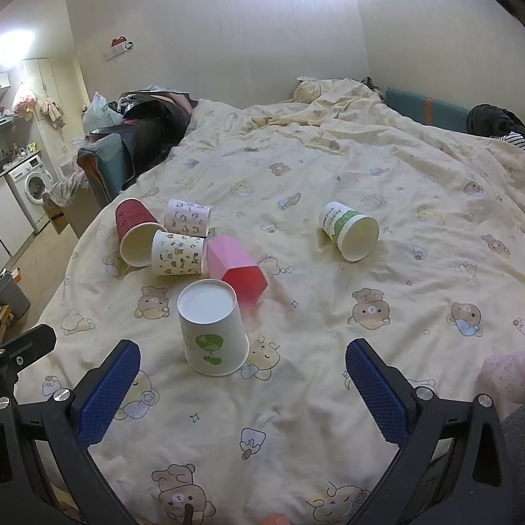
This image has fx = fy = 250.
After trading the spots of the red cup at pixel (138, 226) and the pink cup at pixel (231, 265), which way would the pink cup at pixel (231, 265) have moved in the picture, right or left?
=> Left
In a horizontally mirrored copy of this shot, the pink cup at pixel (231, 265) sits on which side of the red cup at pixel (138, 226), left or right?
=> Left
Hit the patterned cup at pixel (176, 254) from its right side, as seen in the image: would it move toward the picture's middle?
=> No
